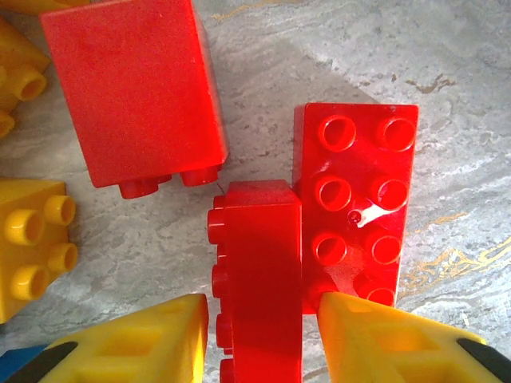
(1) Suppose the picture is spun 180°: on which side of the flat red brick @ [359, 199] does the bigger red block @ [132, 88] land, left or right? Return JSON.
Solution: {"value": "right"}
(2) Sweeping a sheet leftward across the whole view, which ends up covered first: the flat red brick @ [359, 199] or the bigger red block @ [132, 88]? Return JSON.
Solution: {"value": "the flat red brick"}
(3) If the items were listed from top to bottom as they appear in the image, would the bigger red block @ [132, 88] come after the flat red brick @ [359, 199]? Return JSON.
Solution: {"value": "no"}
